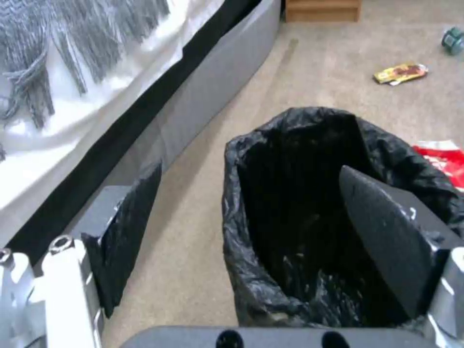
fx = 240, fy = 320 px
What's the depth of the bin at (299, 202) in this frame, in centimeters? The bin at (299, 202) sits about 42.4cm away.
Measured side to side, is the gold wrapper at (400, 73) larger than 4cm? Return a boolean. true
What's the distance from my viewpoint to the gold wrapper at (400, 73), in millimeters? Roughly 885mm.
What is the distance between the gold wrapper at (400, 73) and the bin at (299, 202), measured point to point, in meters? Roughly 0.769m in a straight line.
